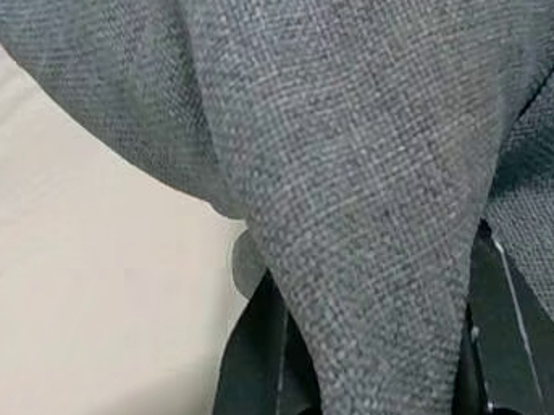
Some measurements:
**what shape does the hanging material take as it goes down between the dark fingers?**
it narrows toward the bottom, a bit like a funnel.

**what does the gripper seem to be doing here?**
holding some fabric

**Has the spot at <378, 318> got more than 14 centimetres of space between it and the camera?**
No.

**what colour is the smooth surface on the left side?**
it's a pale cream or off-white.

